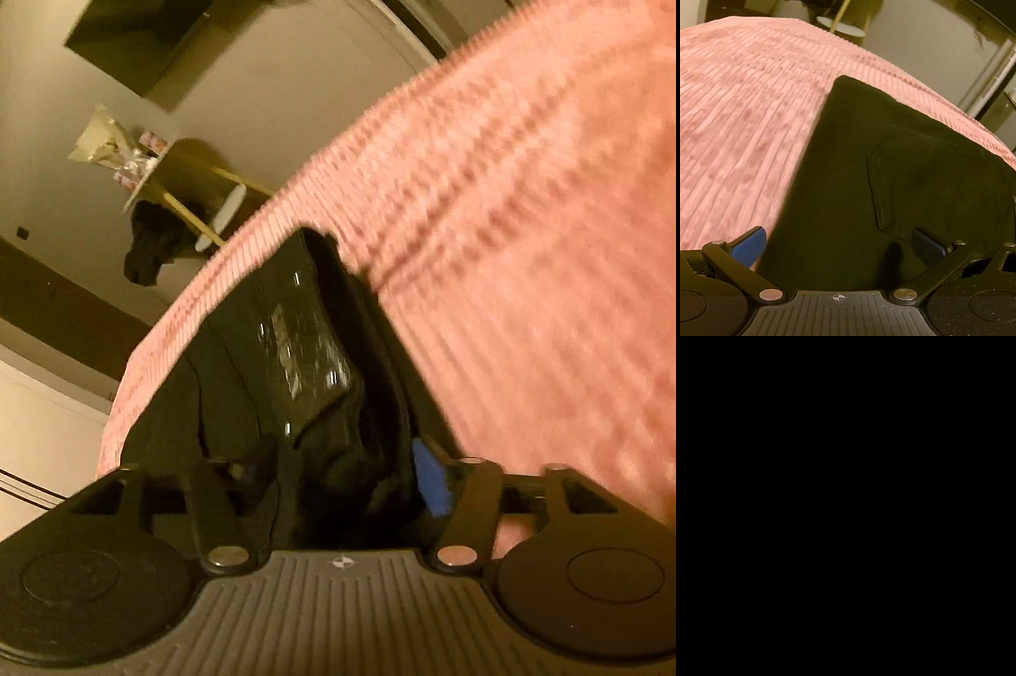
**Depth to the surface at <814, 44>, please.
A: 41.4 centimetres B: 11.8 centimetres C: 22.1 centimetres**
A

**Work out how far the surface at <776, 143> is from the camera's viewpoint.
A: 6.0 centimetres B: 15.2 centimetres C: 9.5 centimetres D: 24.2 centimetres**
D

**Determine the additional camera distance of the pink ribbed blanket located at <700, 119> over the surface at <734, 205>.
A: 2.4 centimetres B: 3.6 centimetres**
B

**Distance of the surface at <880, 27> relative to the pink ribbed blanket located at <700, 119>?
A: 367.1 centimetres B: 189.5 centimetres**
B

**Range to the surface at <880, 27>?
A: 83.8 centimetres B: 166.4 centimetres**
B

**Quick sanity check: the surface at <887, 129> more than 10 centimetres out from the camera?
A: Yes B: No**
A

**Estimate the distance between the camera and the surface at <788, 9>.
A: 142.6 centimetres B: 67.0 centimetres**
A

